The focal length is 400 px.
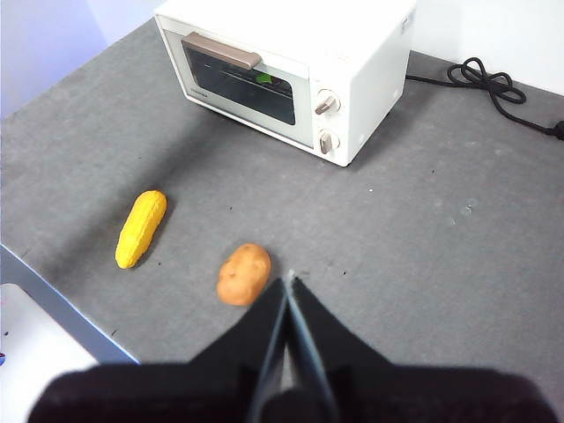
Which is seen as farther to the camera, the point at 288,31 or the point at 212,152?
the point at 212,152

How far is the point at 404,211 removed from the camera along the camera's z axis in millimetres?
620

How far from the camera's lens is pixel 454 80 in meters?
0.77

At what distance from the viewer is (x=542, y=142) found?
673 mm

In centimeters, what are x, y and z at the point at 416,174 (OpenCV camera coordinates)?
(21.1, -6.0, 65.9)

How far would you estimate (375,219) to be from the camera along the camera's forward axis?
0.61m

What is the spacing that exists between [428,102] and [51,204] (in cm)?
70.0

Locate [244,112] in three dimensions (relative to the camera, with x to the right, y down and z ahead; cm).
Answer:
(-7.9, -17.4, 70.6)

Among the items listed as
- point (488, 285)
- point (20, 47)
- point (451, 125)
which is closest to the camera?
point (488, 285)

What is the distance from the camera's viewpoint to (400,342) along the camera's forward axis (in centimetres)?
50.9

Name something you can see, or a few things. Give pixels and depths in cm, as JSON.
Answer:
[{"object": "brown ball", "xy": [243, 273], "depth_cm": 52.3}]

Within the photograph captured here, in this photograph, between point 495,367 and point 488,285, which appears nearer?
point 495,367

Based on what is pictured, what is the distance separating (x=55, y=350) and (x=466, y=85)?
81.0 centimetres

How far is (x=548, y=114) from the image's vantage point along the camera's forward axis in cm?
70.9

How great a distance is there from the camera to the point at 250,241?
61.3 centimetres

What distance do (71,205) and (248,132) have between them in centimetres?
33.2

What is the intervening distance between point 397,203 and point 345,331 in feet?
1.83

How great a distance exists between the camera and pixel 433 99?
0.76 m
